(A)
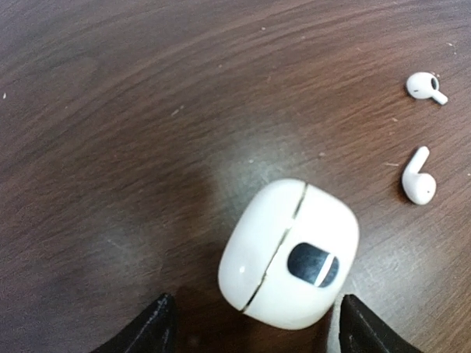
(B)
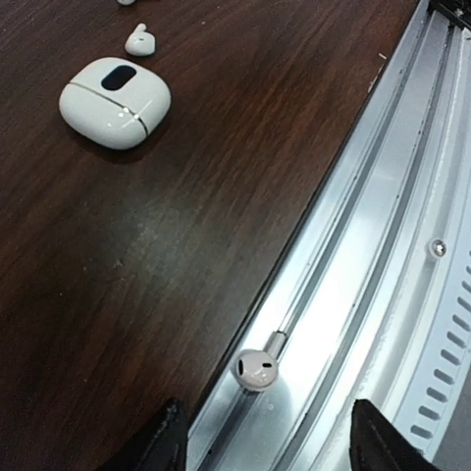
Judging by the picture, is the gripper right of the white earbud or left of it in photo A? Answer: left
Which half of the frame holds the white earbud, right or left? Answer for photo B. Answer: left
